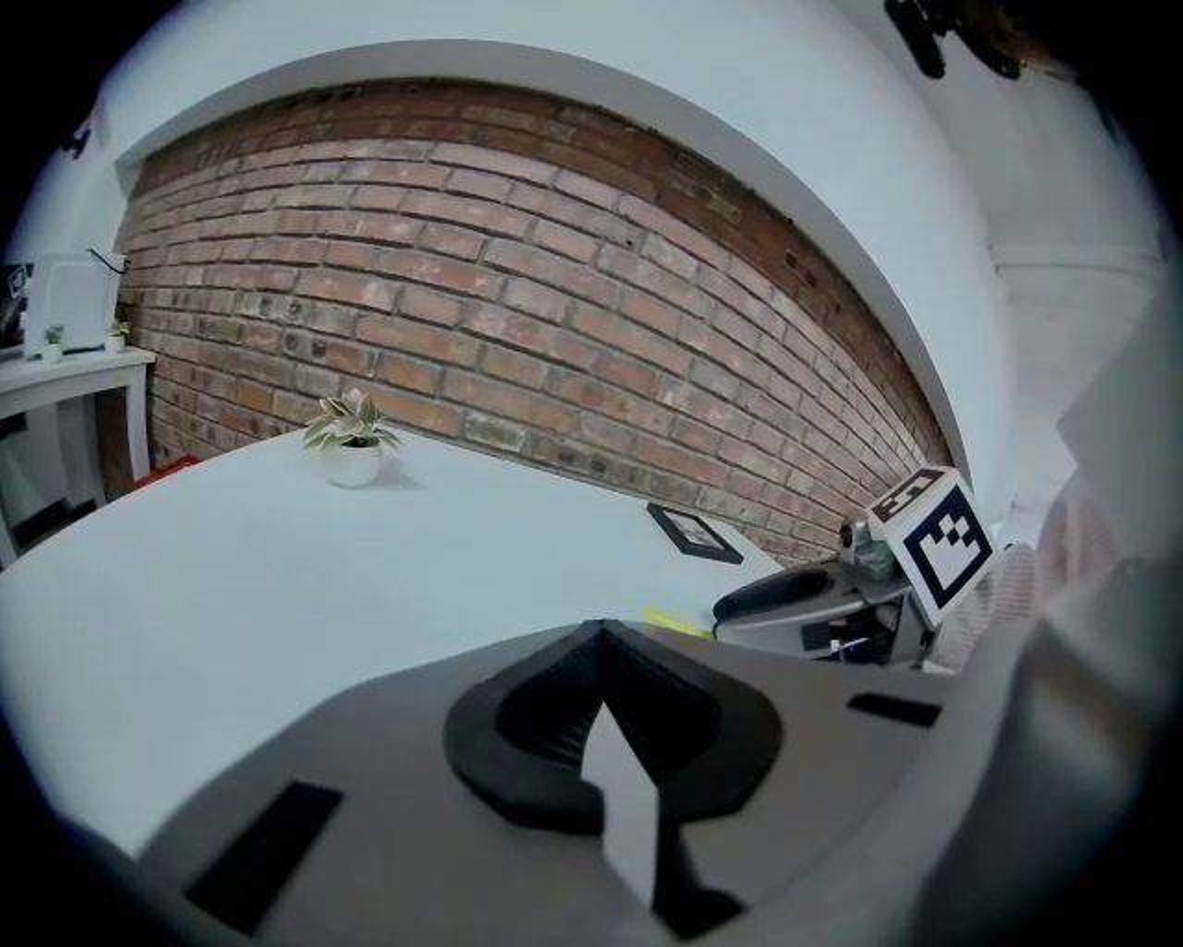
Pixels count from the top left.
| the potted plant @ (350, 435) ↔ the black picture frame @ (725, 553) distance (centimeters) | 46 |
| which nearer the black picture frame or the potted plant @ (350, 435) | potted plant |
